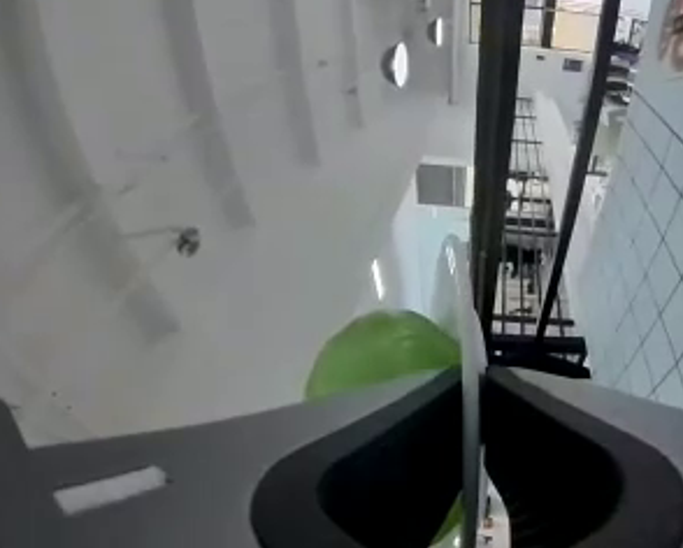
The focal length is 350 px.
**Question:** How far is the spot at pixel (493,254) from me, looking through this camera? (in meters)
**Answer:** 0.84

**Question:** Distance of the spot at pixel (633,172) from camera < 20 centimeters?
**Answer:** no

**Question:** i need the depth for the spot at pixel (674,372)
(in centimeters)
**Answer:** 27

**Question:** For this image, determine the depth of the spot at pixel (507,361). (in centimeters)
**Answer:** 106

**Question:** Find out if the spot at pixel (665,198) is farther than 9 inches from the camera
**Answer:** yes

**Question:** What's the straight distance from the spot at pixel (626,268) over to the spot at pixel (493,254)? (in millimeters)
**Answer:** 428

